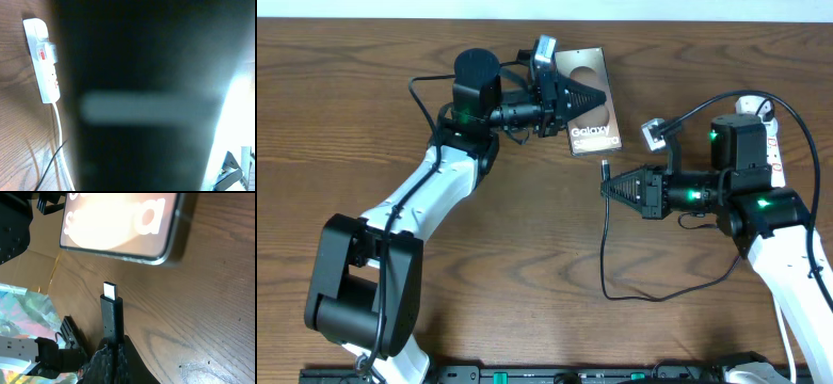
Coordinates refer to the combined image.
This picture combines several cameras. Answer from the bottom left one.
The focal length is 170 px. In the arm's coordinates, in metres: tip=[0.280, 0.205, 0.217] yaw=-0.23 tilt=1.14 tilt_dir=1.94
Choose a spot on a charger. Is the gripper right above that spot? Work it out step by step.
Charger: pixel (113, 318)
Where the gripper would land: (241, 359)
Gap right in the image: about 0.014 m (measured parallel to the ground, though from here the point appears left of the landing spot)
Gap up in the image: about 0.014 m
Image right, in the arm's axes = (cos(yaw), sin(yaw)) = (cos(-0.23), sin(-0.23)) = (0.974, -0.228)
Image up, in the arm's axes = (-sin(yaw), cos(yaw)) = (0.228, 0.974)
Move = gap right * image right + gap up * image up = 0.014 * (0.974, -0.228) + 0.014 * (0.228, 0.974) = (0.017, 0.010) m
Goal = tip + move = (0.280, 0.205) + (0.017, 0.010) = (0.297, 0.215) m
Distance to move = sqrt(0.017^2 + 0.010^2) = 0.01972 m
Lined up (within 0.02 m)? 0.01972 < 0.02, so yes
